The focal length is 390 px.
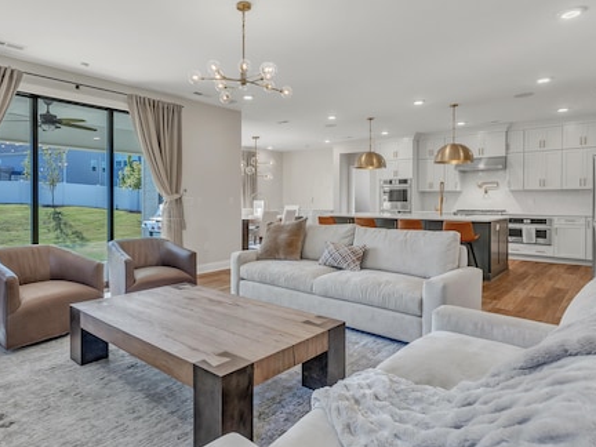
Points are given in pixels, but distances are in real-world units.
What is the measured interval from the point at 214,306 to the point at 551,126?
295 inches

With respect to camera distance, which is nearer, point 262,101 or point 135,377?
point 135,377

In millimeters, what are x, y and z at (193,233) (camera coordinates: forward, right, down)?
(5888, -1613, 151)

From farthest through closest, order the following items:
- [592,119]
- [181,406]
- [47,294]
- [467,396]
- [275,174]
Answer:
[275,174] → [592,119] → [47,294] → [181,406] → [467,396]

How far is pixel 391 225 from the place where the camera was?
6205 millimetres

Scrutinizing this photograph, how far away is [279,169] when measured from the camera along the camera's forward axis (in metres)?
11.8

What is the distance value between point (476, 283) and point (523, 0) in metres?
2.23

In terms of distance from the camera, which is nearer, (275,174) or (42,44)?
(42,44)

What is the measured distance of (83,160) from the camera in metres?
4.80

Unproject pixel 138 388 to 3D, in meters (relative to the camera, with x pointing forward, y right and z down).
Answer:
(2.36, -0.98, 1.00)

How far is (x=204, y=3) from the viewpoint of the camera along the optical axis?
2.92m

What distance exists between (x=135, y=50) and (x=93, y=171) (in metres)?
1.86

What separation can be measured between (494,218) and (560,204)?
3.09 meters

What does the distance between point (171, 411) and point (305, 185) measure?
970 centimetres

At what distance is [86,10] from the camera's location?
297cm

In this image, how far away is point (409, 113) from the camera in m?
6.89

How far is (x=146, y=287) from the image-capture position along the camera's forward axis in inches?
141

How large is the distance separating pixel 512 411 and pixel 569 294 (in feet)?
16.6

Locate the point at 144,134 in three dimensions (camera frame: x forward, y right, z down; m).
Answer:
(5.07, -2.09, -1.20)

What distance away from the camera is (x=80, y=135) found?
15.6ft

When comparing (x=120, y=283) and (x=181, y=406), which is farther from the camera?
(x=120, y=283)

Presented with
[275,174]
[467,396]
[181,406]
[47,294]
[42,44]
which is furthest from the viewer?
[275,174]

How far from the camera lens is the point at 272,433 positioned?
6.43 feet
